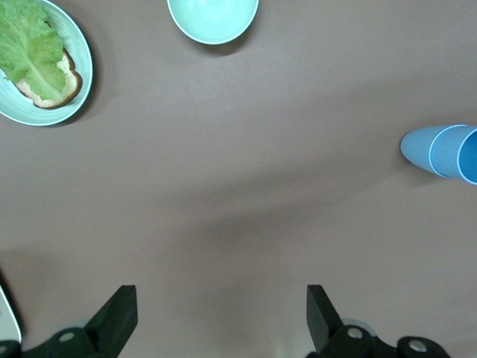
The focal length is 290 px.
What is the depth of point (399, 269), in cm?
57.1
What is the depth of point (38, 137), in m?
0.511
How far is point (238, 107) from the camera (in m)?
0.501
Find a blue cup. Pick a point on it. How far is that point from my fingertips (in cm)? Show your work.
Where the fingertips would meet: pixel (222, 291), depth ≈ 16.4 cm
Blue cup: pixel (455, 148), depth ≈ 37.7 cm
Ahead = object depth - fingertip depth = 37.7 - 16.4 = 21.3 cm
Right of the fingertips ≈ 29.3 cm
Down from the fingertips ≈ -10.6 cm
Distance = √(ahead² + right² + down²) = √(21.3² + 29.3² + (-10.6)²) = 37.7 cm
